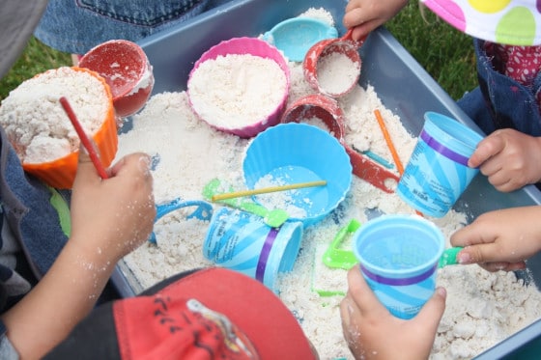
the blue plastic cup on its side near [439, 165] camera distance: 37.9 inches
the orange plastic cup near [70, 162] z-depth: 36.4 inches
the blue silicone bowl near [298, 167] ↔ the red measuring cup near [338, 132] distance: 2.4 inches
the point at [145, 305] compared to the point at [489, 51], nearer: The point at [145, 305]
distance from camera to the blue silicone bowl near [298, 167]: 43.9 inches
depth margin the point at [324, 180] over the point at [530, 23]: 7.9 inches
distance camera to the red measuring cup near [338, 132]: 43.5 inches
